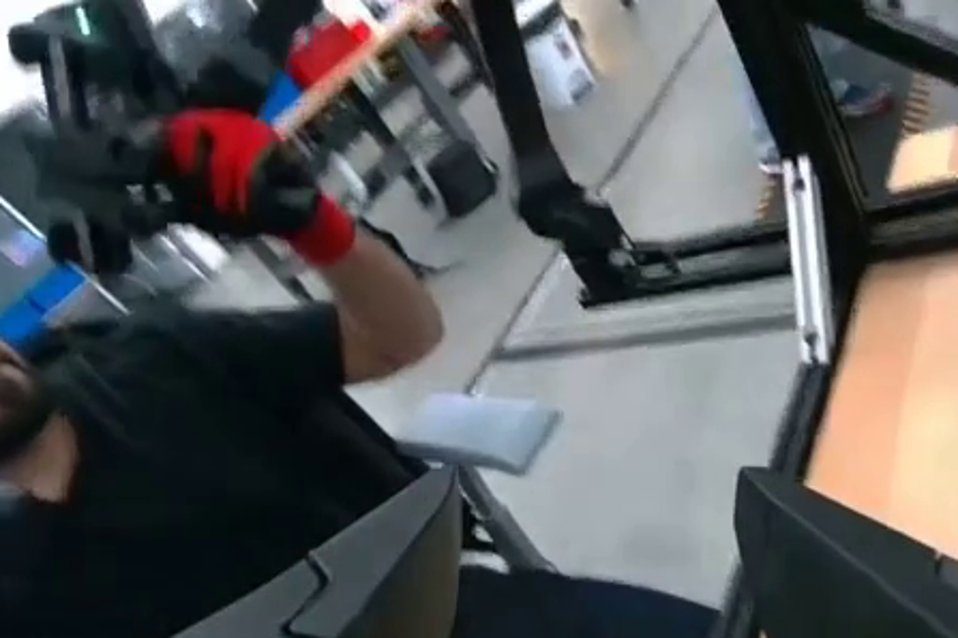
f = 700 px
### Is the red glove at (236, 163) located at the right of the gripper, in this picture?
Nope

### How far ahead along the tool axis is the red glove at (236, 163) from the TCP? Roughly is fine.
Estimated 13 in.

